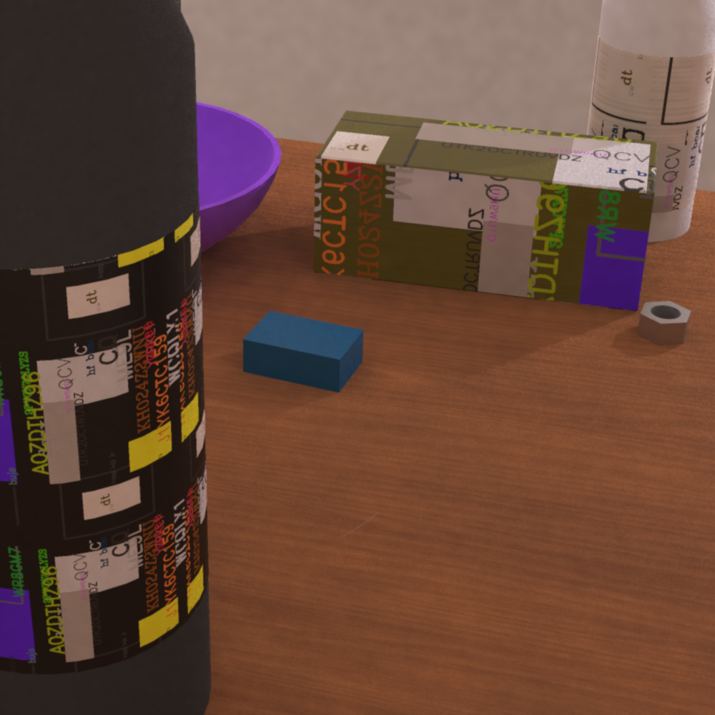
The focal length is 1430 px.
camera range to the nut @ (663, 322) - 585 mm
Euclidean distance the box @ (485, 209) to the block @ (303, 351) - 114 mm
the block @ (303, 351) z distance from camera - 545 mm
depth of the box @ (485, 209) - 606 mm
pixel (260, 638) camera range - 423 mm
